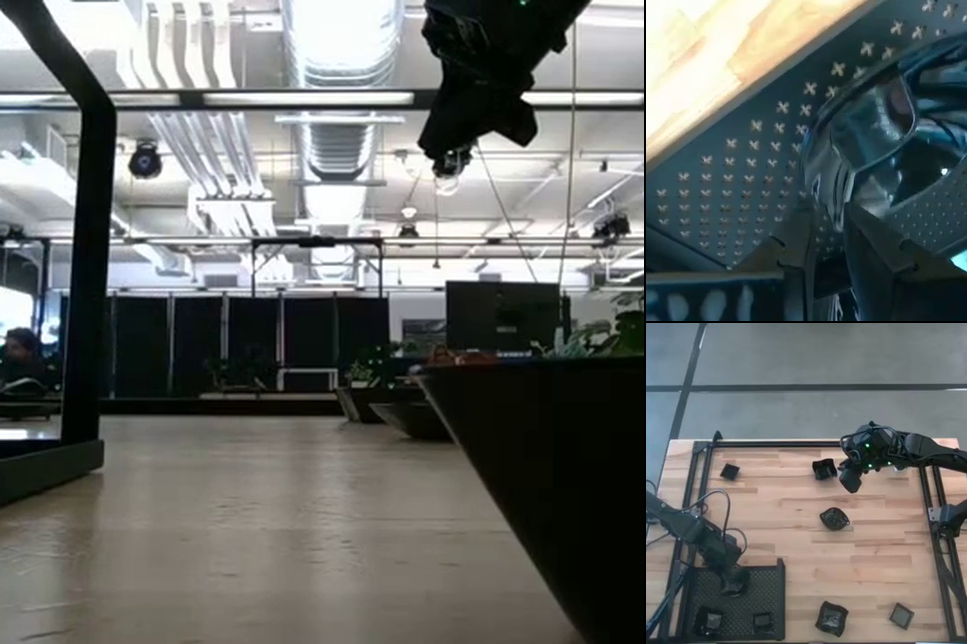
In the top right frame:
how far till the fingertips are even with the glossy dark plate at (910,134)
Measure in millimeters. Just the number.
46
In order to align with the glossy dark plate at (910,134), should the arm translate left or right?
right
